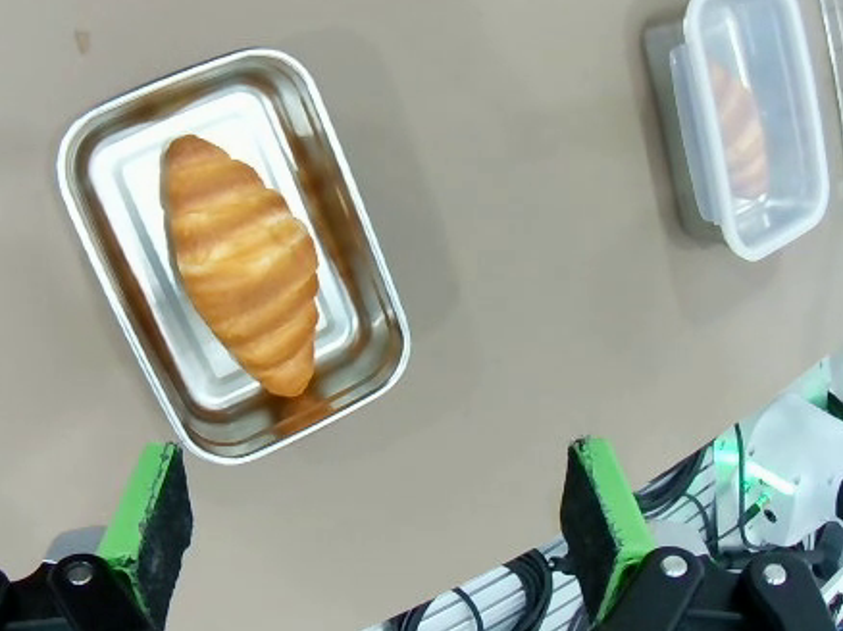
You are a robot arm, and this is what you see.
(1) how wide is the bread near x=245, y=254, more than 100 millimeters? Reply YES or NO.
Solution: NO
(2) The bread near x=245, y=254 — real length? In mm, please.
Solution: 126
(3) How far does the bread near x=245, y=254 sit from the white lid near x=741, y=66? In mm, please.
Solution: 413
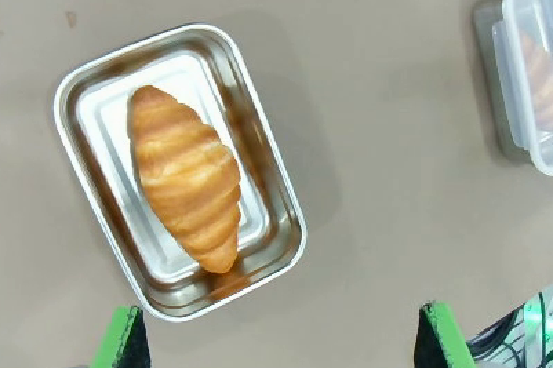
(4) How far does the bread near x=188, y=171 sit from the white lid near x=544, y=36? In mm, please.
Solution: 411
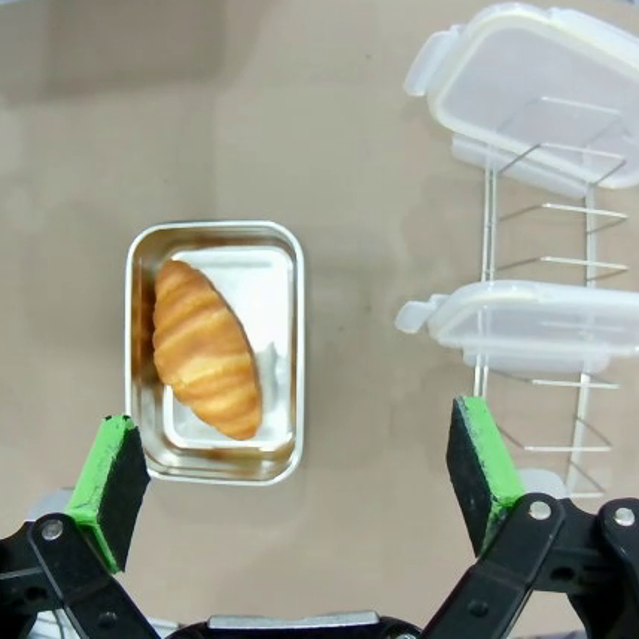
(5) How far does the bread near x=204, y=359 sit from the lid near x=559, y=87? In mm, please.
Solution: 303
